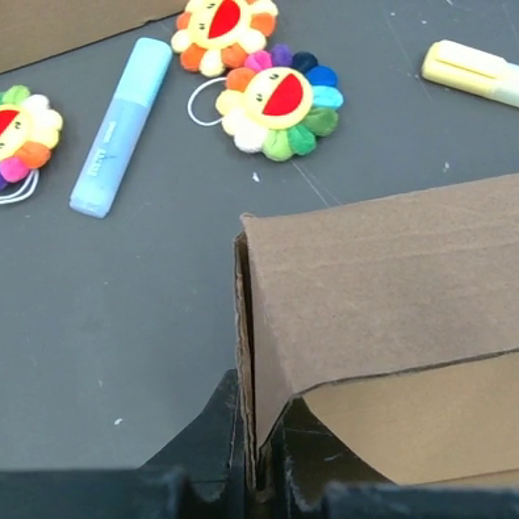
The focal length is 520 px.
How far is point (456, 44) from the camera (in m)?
0.306
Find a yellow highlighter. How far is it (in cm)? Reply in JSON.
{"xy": [459, 66], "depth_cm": 30.4}
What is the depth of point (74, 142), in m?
0.317
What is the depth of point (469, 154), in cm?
30.5
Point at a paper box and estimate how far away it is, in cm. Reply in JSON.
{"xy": [474, 331], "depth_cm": 8.8}
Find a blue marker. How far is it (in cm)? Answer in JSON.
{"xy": [97, 184], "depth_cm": 29.5}
